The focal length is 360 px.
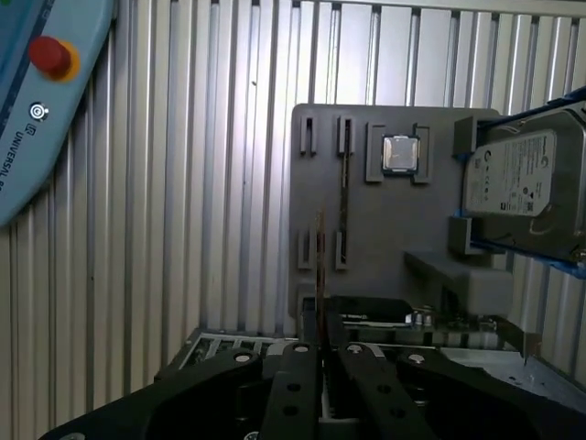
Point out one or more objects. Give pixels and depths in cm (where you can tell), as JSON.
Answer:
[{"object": "tray", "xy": [385, 238], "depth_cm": 36.4}, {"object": "blue teach pendant", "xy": [46, 110], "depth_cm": 32.7}, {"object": "ram", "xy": [319, 261]}, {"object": "small square silver chip", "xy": [400, 153], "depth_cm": 34.5}]

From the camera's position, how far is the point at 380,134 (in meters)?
0.346

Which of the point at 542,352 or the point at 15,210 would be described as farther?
the point at 542,352

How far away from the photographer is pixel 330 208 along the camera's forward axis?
36.2 centimetres

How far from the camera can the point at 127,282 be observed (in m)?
0.376

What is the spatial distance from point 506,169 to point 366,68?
163mm

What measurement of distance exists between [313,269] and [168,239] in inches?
5.95

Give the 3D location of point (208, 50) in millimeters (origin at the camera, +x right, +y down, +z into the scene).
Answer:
(-84, -171, 355)

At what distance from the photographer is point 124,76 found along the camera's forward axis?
356 mm

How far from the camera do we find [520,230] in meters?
0.271

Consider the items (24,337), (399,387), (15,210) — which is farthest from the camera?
(24,337)

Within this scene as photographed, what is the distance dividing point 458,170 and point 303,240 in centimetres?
16.9

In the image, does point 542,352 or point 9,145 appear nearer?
point 9,145

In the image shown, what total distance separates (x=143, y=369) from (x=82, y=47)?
1.054 feet

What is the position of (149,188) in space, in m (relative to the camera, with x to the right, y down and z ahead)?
(-0.146, -0.036, 0.366)

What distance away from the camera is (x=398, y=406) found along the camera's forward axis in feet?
0.265

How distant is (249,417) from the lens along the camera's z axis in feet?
0.354

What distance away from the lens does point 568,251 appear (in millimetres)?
228
